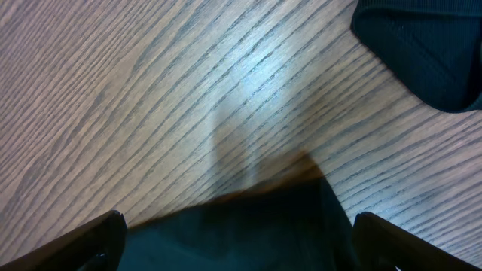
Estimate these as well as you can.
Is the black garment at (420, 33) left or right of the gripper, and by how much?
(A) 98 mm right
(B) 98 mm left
A
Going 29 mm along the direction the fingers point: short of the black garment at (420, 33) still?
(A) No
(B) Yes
B
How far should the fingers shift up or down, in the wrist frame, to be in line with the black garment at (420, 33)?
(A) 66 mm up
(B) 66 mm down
A
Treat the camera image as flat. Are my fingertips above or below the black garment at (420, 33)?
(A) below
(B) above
A
